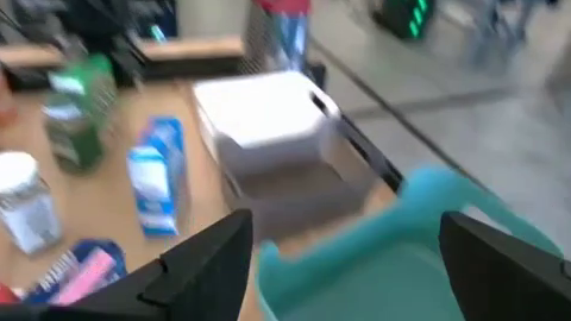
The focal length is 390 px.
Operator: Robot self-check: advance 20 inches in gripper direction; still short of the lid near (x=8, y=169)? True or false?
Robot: false
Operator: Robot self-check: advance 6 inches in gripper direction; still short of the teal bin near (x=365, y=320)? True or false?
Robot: true
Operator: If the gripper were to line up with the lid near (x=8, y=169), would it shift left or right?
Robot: Hmm, left.
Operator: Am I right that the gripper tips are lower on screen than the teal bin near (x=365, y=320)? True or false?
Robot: False.
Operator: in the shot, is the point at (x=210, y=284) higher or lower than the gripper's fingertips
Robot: The point at (x=210, y=284) is lower in the shot.
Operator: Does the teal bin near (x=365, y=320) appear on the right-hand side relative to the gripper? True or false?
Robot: true
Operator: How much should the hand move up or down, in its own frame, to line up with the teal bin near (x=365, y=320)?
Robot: Go 9.8 inches down.
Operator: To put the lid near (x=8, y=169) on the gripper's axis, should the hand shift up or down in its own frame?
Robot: Go down.
